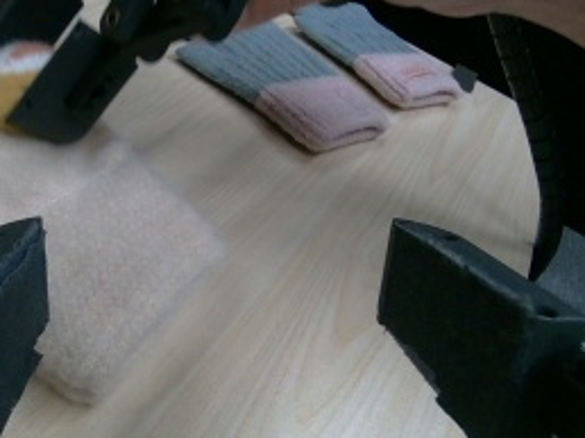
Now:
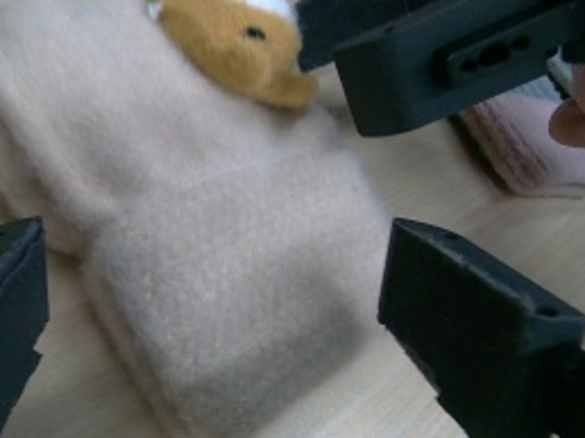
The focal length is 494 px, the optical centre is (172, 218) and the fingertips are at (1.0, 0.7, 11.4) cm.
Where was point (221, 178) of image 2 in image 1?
[41, 213]
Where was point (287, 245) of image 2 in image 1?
[101, 241]
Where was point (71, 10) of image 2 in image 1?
out of view
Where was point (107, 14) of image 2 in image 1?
out of view
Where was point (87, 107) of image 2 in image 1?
out of view
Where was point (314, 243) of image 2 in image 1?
[121, 233]
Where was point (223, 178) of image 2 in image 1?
[43, 212]
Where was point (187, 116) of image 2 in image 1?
[3, 180]
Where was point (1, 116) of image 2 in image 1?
out of view
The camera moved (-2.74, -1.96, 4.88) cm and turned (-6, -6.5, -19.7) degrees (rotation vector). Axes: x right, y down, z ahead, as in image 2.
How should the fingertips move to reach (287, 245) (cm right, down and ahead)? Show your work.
Same point in image 1: (101, 241)
Lens distortion: small
Without the rotation = (101, 241) rotated by (6, 6.5, 19.7) degrees = (162, 175)
Parallax in x = 162 − 287 = -125 px
Pixels from centre = 162 − 172 = -10 px
Depth = (focal length × move right − pixels from centre × move ahead) / parallax = (494 × (-2.74) − (-10) × 4.88) / (-125) = (-1353.56 − (-48.8)) / (-125) = -1304.76 / (-125) = 10.4 cm
Right of the camera = (x − centre x) × depth / focal length = (287 − 172) × 10.4 / 494 = 2.4 cm
Down from the camera = (y − centre y) × depth / focal length = (245 − 218) × 10.4 / 494 = 0.6 cm
Offset = (right, down, depth) − fingertips = (2.4, 0.6, 10.4) − (1.0, 0.7, 11.4) = (1.4, -0.1, -1.0) cm
Between the fingers? yes
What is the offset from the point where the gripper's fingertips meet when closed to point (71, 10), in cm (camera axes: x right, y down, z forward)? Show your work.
Same point in image 1: out of view, so can't triangulate
Depth ≈ 12.3 cm
Right of the camera = (x − centre x) × depth / focal length = (71 − 172) × 12.3 / 494 = -2.5 cm
Down from the camera = (y − centre y) × depth / focal length = (10 − 218) × 12.3 / 494 = -5.2 cm
Offset = (right, down, depth) − fingertips = (-2.5, -5.2, 12.3) − (1.0, 0.7, 11.4) = (-3.5, -5.9, 0.9) cm
Between the fingers? no
